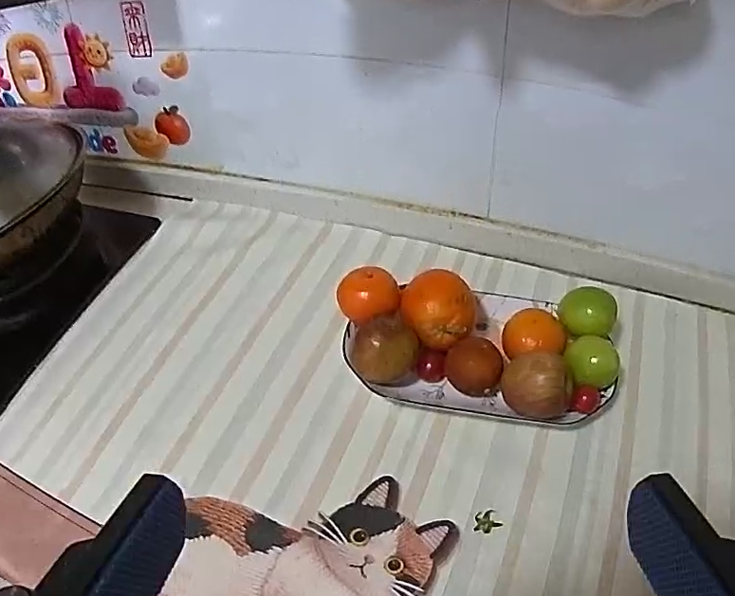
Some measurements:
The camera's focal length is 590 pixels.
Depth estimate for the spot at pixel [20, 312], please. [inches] 25.5 in
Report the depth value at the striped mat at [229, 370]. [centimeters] 59.7 cm
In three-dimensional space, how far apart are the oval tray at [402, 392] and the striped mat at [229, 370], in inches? 7.3 in
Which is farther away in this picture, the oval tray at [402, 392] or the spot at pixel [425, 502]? the oval tray at [402, 392]
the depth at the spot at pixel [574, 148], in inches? 23.1 in
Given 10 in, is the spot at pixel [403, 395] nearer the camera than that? nope
